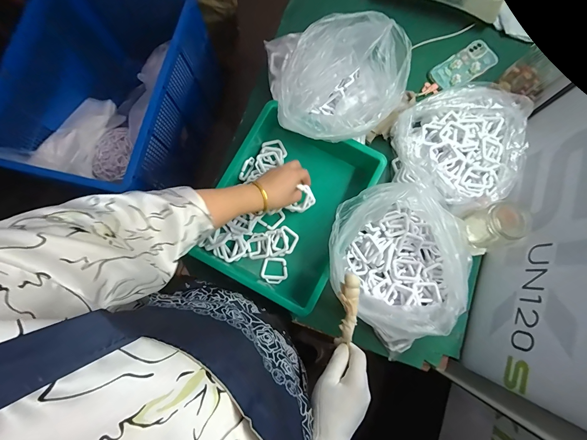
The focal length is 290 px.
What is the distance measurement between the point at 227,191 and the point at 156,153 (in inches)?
32.01

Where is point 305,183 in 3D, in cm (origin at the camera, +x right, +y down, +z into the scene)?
(2.5, -7.2, 58.3)

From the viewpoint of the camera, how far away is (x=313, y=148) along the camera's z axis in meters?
0.69

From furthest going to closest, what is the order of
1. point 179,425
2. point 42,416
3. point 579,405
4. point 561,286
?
point 561,286, point 579,405, point 179,425, point 42,416

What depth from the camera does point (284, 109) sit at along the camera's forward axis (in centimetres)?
50.5

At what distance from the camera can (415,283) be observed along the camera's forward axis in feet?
1.80

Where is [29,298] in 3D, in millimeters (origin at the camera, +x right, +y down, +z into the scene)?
(-177, 53, 195)

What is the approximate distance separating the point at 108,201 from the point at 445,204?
58.9 centimetres

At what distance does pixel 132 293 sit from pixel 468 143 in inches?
24.54

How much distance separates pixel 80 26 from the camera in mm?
1202

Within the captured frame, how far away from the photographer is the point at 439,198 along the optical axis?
61.0cm

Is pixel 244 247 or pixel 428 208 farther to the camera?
pixel 244 247

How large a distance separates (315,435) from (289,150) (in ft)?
1.81

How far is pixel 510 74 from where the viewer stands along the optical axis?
61.9 cm

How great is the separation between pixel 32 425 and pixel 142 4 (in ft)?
4.96

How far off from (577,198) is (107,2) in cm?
162.2

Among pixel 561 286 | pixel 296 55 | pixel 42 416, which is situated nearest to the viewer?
pixel 42 416

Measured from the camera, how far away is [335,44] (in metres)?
0.56

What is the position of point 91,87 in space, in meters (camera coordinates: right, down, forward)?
(-0.953, -0.624, 1.376)

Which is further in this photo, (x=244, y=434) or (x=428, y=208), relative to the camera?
(x=428, y=208)

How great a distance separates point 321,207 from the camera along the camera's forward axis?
27.76 inches

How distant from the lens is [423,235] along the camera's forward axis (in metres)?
0.58
